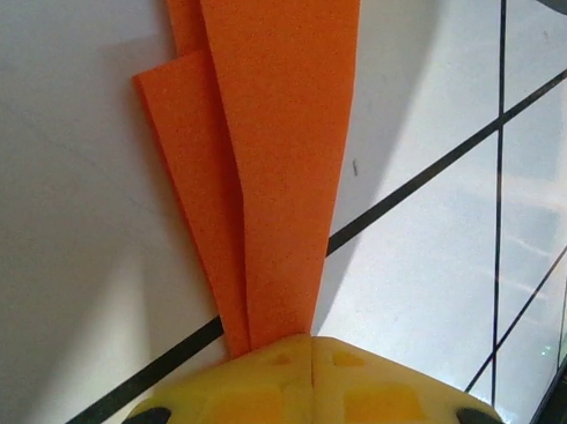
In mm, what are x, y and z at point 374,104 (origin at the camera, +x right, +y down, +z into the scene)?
(19, -23, 96)

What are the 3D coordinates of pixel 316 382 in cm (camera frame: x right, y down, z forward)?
(0.5, 2.7, 7.2)

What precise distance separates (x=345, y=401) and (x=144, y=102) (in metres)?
0.05

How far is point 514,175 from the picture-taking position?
0.16 metres

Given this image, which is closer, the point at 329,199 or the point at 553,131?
the point at 329,199

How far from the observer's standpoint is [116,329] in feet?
0.22

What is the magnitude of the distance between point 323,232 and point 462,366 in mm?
111

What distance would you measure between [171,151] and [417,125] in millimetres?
68

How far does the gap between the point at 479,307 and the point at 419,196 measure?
0.07m

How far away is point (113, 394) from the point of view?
0.07 meters

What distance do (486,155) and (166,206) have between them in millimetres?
112

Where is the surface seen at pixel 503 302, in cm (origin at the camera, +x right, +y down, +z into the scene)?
(9.0, 3.7, 18.5)

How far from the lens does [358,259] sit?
10.5 cm

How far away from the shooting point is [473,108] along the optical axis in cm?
13.0

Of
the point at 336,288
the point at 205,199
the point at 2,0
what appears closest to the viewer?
the point at 2,0

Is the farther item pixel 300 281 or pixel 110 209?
pixel 300 281

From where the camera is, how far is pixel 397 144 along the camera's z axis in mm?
106

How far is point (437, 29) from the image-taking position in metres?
0.11

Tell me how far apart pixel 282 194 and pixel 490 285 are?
123mm

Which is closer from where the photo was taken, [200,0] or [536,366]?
[200,0]

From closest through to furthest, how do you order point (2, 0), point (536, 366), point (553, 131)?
1. point (2, 0)
2. point (553, 131)
3. point (536, 366)

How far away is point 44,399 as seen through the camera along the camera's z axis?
6.2cm

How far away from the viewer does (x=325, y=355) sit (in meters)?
0.08
